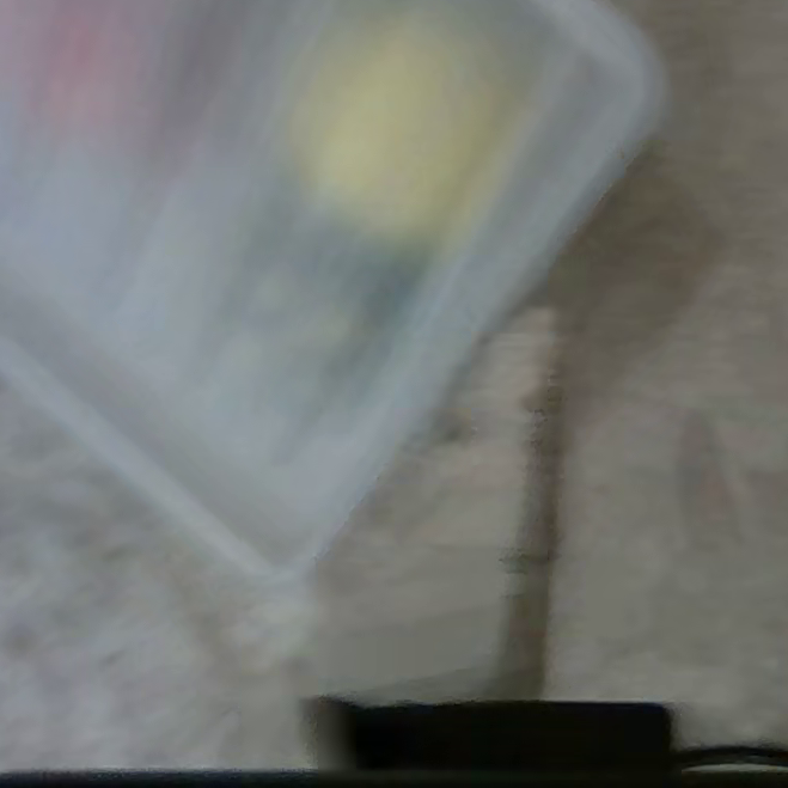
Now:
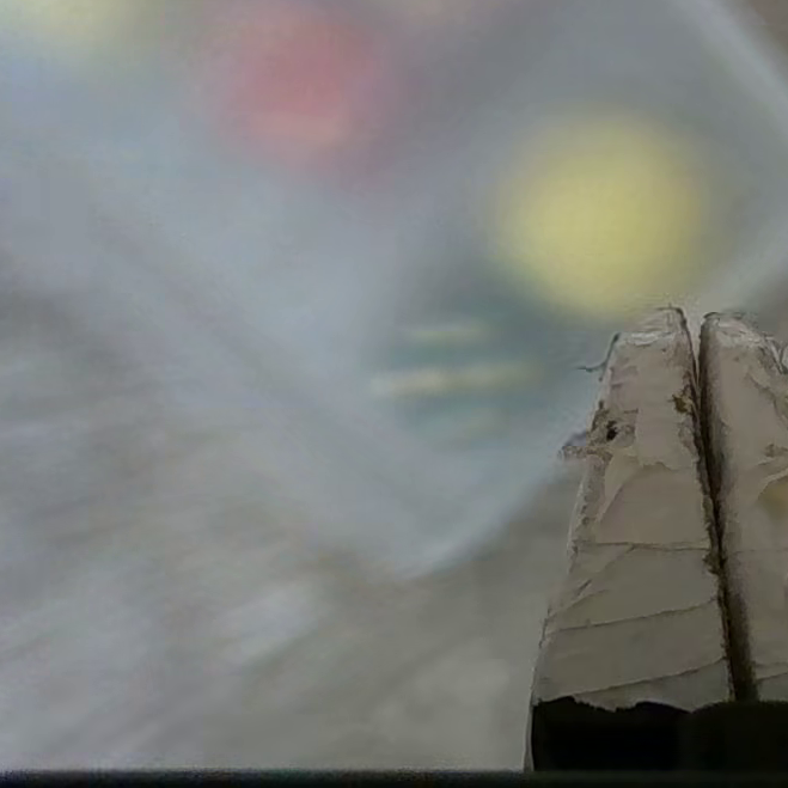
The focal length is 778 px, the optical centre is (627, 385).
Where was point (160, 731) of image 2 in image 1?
[226, 729]
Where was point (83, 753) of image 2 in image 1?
[171, 754]
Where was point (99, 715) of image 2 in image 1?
[175, 717]
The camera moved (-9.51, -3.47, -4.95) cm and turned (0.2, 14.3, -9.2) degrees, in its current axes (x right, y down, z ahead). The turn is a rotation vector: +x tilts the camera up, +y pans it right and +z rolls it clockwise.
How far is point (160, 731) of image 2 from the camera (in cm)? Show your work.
Same point in image 1: (226, 729)
Lens distortion: small
Without the rotation = (226, 729) rotated by (-0.2, -14.3, 9.2) degrees = (-129, 701)
Shift in x = -129 - 160 = -289 px
Pixels from centre = -129 - 627 = -756 px
Depth = (focal length * move right - pixels from centre * move ahead) / shift = (778 * (-9.51) - (-756) * (-4.95)) / (-289) = (-7398.78 - 3742.2) / (-289) = -11140.98 / (-289) = 38.6 cm
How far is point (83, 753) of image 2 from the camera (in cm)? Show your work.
Same point in image 1: (171, 754)
Lens distortion: small
Without the rotation = (171, 754) rotated by (-0.2, -14.3, 9.2) degrees = (-216, 728)
Shift in x = -216 - 83 = -299 px
Pixels from centre = -216 - 627 = -843 px
Depth = (focal length * move right - pixels from centre * move ahead) / shift = (778 * (-9.51) - (-843) * (-4.95)) / (-299) = (-7398.78 - 4172.85) / (-299) = -11571.63 / (-299) = 38.7 cm
